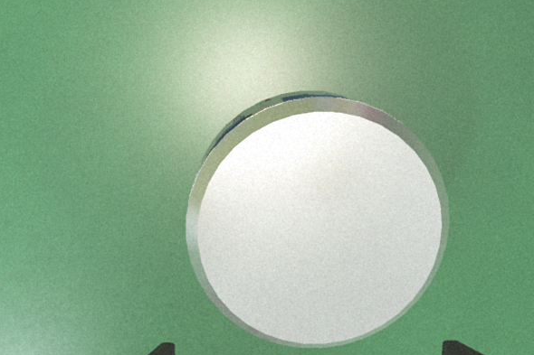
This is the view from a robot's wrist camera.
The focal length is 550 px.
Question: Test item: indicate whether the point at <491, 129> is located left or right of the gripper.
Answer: Right, judging by the image.

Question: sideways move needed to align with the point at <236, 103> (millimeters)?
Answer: Something like 16 mm to the left.

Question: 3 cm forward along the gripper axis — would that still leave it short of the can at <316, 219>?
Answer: yes

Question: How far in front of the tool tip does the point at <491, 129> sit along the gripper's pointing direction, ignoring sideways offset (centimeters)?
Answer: About 9.9 cm.

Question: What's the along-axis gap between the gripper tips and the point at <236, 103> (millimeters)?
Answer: Close to 97 mm.

